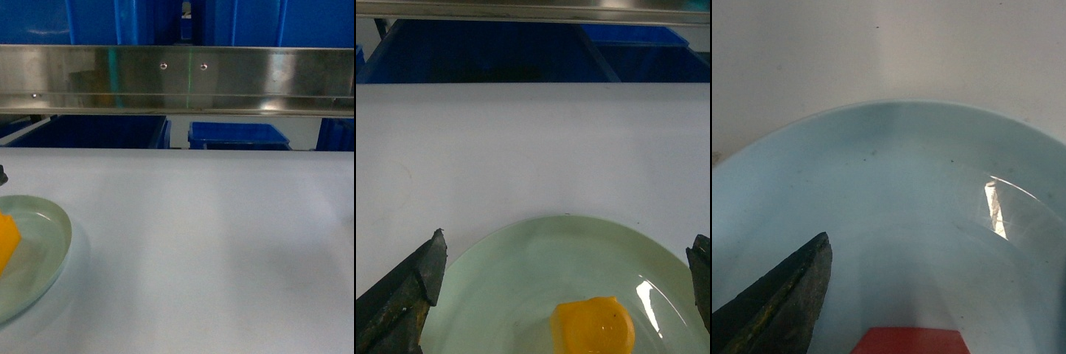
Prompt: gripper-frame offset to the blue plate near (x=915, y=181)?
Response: Should be 1.7 cm left, 0.6 cm up and 2.8 cm forward.

